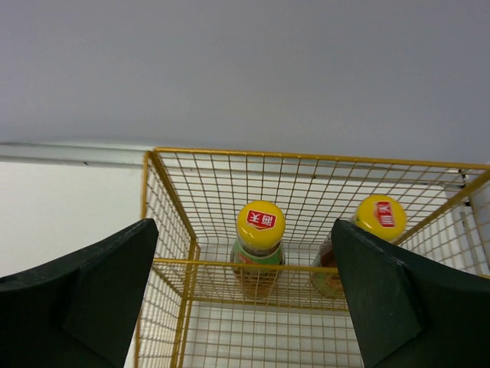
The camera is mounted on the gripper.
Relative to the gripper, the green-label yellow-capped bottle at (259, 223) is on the right.
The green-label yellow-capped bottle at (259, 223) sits twenty centimetres from the camera.
